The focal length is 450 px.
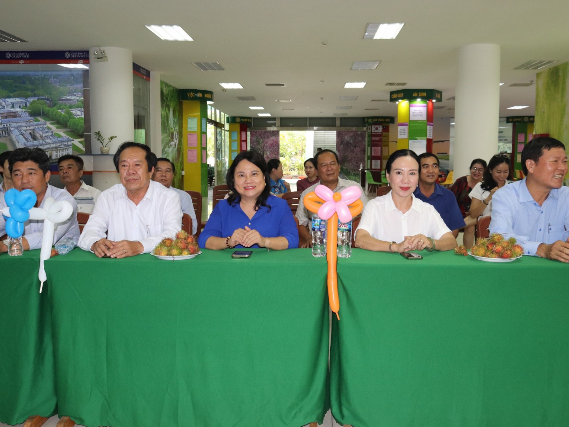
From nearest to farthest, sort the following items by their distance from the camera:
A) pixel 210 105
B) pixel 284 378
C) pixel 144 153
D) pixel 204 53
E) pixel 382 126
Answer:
pixel 284 378, pixel 144 153, pixel 204 53, pixel 210 105, pixel 382 126

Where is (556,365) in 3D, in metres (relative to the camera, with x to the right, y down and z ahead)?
(1.17, 0.65, 1.91)

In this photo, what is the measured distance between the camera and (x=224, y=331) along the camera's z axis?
2.01 meters

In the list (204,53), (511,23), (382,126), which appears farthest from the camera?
(382,126)

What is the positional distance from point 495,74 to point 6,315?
875cm

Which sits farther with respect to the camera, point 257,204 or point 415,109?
point 415,109

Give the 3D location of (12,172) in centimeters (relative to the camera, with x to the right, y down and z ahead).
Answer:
(-170, -26, 284)

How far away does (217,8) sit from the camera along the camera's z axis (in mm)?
6469

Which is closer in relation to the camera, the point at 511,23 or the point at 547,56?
the point at 511,23

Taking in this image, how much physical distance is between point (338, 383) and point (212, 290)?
2.37 feet

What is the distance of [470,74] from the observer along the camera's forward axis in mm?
8385

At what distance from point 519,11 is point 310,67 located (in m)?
4.92

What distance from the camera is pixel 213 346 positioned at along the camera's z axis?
6.61 feet

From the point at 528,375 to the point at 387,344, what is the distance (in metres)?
0.62

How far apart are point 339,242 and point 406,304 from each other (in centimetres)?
44

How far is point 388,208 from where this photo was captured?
2.76m

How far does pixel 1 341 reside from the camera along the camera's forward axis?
212 cm

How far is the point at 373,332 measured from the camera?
6.42 feet

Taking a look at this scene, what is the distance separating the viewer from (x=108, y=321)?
2.06 meters

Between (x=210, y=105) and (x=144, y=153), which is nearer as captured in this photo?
(x=144, y=153)

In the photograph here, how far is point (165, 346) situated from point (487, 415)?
144 centimetres

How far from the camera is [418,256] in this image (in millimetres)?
2110

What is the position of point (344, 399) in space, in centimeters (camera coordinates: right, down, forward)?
(27, 83, 200)
